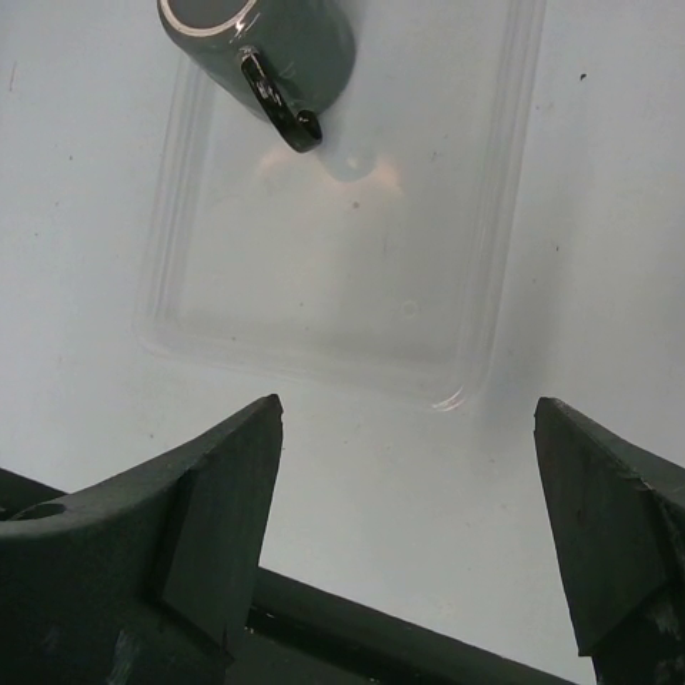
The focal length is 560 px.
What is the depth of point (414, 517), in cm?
34.1
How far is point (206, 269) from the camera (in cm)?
39.4
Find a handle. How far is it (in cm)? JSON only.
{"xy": [301, 132], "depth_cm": 33.1}
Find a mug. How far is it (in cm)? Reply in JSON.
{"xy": [280, 53], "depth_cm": 30.9}
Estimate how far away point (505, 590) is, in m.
0.323
